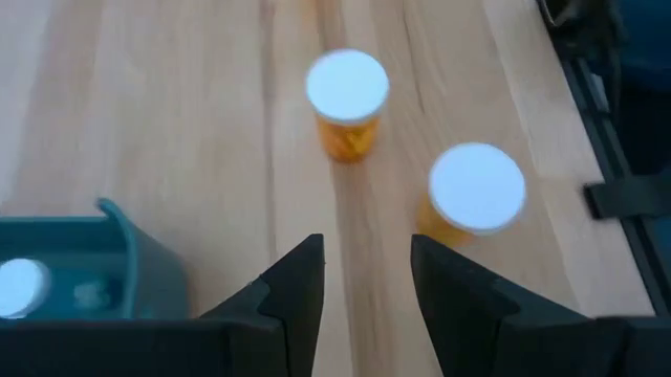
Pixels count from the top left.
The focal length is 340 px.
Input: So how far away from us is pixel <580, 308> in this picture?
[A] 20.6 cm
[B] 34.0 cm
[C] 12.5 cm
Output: [A]
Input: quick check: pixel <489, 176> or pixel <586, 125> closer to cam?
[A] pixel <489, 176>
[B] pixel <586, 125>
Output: [A]
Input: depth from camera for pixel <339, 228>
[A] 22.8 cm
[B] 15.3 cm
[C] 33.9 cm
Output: [A]
